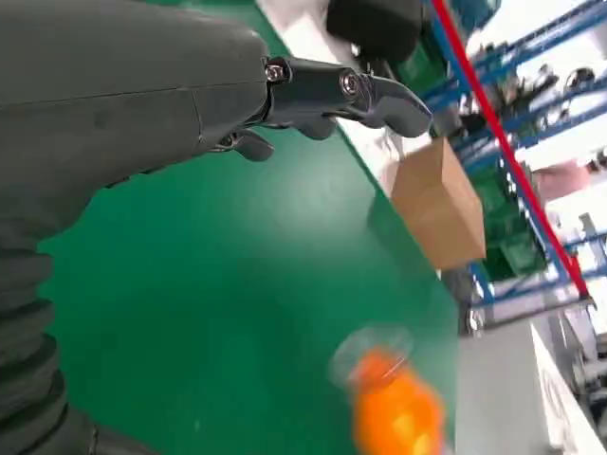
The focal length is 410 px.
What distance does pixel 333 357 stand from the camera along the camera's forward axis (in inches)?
20.14

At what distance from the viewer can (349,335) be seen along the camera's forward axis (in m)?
0.563

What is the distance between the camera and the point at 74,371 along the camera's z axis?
28.6 cm

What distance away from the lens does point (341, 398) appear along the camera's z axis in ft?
1.657

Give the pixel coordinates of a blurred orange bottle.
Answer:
(394,407)
